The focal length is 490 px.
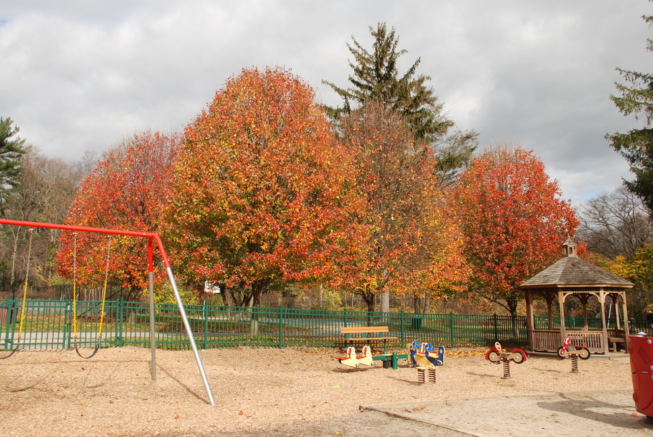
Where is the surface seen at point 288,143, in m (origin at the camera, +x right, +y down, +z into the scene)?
(-1.34, -2.62, 17.12)

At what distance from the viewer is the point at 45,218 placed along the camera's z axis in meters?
40.0

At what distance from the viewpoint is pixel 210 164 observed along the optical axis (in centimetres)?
1655

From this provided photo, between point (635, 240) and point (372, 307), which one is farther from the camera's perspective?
point (635, 240)

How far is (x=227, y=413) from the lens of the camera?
8047 mm

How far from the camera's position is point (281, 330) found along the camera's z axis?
54.2 ft

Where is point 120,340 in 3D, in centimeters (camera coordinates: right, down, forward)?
(-589, 348, 1391)

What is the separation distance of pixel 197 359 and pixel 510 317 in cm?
1728

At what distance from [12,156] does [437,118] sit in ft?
118

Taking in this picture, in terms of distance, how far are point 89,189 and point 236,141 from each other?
433 inches

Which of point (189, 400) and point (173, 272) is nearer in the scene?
point (189, 400)

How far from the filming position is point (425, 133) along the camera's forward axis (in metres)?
29.2

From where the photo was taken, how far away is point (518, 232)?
22.9m

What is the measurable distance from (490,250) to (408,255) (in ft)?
15.8

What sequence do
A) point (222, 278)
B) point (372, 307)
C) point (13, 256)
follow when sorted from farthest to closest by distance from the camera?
point (13, 256) → point (372, 307) → point (222, 278)

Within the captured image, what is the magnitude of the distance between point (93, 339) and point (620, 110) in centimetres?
2449

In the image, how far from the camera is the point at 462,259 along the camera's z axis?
22172 mm

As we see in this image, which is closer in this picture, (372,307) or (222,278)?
(222,278)

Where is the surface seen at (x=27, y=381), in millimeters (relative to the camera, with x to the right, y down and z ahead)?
(-5863, 3200, 9562)

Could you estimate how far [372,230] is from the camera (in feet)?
65.7

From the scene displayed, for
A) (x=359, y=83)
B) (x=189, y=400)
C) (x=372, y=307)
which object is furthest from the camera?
(x=359, y=83)

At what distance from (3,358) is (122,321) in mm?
3927

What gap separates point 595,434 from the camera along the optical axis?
6.77 metres
